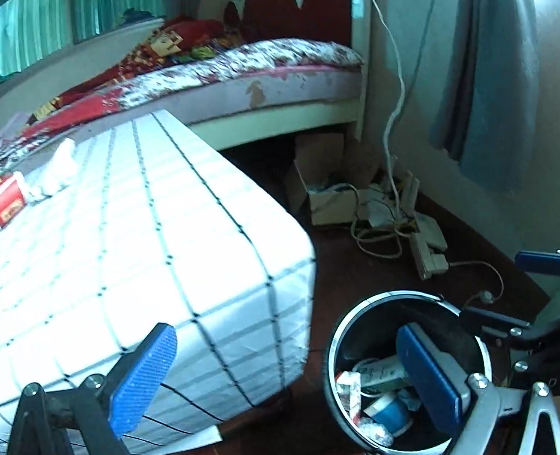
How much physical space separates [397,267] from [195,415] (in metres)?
0.634

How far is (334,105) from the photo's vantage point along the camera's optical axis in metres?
0.834

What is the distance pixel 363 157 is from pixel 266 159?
432mm

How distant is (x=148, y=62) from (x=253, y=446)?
1.623 m

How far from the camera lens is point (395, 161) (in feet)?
2.904

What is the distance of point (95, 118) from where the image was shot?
468mm

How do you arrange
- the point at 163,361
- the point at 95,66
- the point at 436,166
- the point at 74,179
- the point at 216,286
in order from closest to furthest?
1. the point at 163,361
2. the point at 216,286
3. the point at 74,179
4. the point at 436,166
5. the point at 95,66

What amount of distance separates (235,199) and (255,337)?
0.314 ft

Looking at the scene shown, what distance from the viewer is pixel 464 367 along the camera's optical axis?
0.901 feet

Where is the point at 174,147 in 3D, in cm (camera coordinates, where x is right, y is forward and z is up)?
(-12.4, 28.6, 9.7)

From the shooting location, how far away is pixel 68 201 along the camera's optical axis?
0.223m

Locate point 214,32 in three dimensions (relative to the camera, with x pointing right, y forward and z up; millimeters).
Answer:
(-343, 1086, 1042)

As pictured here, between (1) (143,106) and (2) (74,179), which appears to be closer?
(2) (74,179)

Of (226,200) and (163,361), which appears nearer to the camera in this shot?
(163,361)

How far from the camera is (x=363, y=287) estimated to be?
0.642 meters

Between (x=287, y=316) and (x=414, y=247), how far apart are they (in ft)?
2.093

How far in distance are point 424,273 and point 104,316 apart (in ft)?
2.315

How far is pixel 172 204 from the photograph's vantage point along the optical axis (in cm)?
18.5

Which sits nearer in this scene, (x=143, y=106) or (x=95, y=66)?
(x=143, y=106)

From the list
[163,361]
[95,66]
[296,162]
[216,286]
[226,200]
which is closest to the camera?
[163,361]

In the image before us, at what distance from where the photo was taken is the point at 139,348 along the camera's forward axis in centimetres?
8.2

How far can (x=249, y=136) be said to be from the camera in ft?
2.433

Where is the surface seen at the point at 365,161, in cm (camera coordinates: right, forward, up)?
(28.0, 82.4, 22.2)
